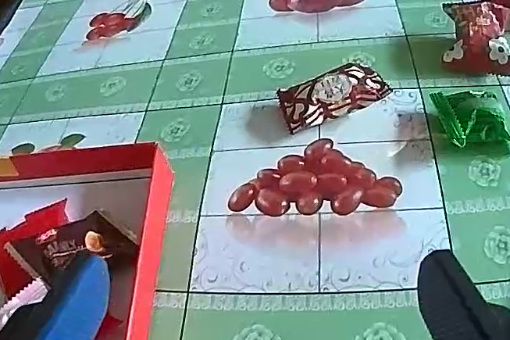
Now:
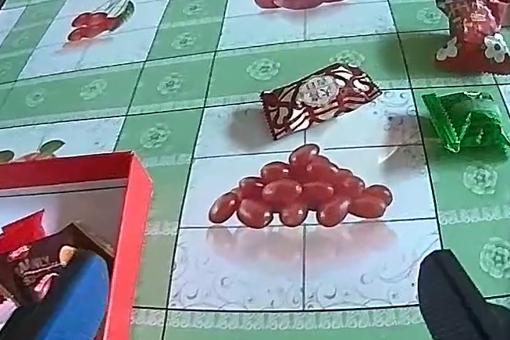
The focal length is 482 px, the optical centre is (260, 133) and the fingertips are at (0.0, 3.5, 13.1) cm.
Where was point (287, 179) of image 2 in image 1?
[302, 171]
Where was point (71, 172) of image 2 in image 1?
[92, 163]
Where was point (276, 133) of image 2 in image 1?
[293, 127]
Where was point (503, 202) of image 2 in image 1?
[506, 194]
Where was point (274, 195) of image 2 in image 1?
[291, 186]
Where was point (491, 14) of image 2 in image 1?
[495, 19]
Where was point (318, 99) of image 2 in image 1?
[332, 95]
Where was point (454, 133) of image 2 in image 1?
[460, 128]
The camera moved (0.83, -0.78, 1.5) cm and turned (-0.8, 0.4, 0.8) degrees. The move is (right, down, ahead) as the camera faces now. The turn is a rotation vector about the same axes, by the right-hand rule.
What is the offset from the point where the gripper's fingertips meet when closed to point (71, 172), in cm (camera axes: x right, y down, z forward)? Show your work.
Match in image 1: (92, 163)
Lens distortion: too large to triangulate
Depth ≈ 26.9 cm
Right of the camera ≈ -11.2 cm
Down from the camera ≈ 2.3 cm
From the fingertips = (right, down, depth) - fingertips = (-11.2, 2.3, 26.9) - (0.0, 3.5, 13.1) = (-11.2, -1.2, 13.8) cm
Would the fingertips close on that exact spot? no
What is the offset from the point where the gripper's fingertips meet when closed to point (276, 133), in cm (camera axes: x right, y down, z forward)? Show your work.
Match in image 1: (293, 127)
Lens distortion: small
Without the rotation = (293, 127) rotated by (0.8, -0.4, -0.8) degrees = (289, 120)
Disparity in x = 289 - 276 = 13 px
Pixels from centre = 289 - 260 = 29 px
Depth = (focal length · move right - pixels from centre · move ahead) / disparity = (482 · 0.83 - 29 · 1.5) / 13 = (400.06 - 43.5) / 13 = 356.56 / 13 = 27.4 cm
Right of the camera = (x - centre x) · depth / focal length = (276 - 260) · 27.4 / 482 = 0.9 cm
Down from the camera = (y - centre y) · depth / focal length = (133 - 133) · 27.4 / 482 = 0.0 cm
From the fingertips = (right, down, depth) - fingertips = (0.9, 0.0, 27.4) - (0.0, 3.5, 13.1) = (0.9, -3.5, 14.3) cm
Would the fingertips close on that exact spot? no
